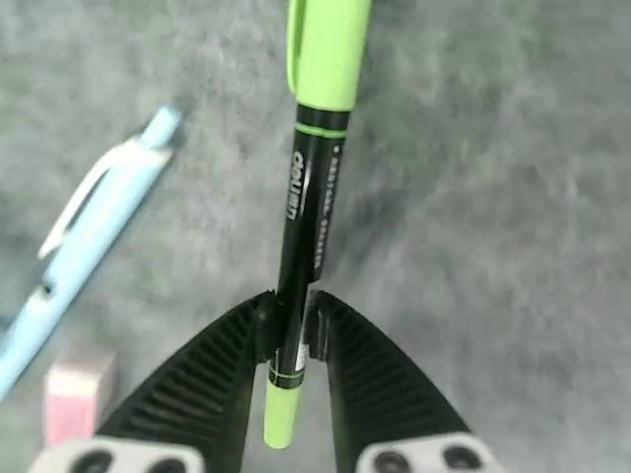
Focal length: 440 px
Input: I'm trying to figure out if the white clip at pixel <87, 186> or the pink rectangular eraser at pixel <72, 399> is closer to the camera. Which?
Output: white clip
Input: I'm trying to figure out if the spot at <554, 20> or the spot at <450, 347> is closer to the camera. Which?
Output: spot at <554, 20>
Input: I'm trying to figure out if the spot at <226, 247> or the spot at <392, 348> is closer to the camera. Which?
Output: spot at <392, 348>
